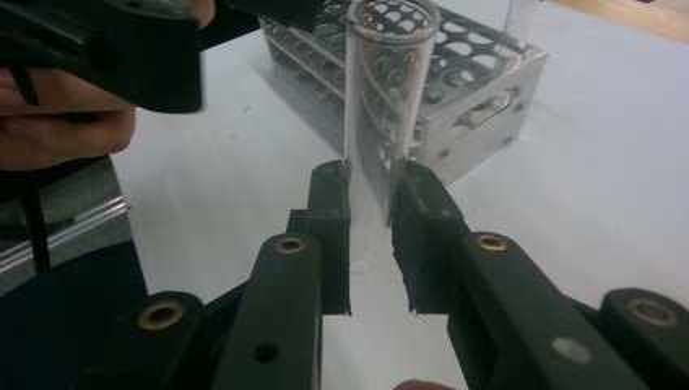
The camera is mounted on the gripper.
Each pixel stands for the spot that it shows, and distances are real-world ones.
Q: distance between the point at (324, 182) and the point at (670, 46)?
about 0.410 m
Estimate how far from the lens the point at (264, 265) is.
about 0.067 m
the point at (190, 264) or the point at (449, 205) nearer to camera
the point at (449, 205)
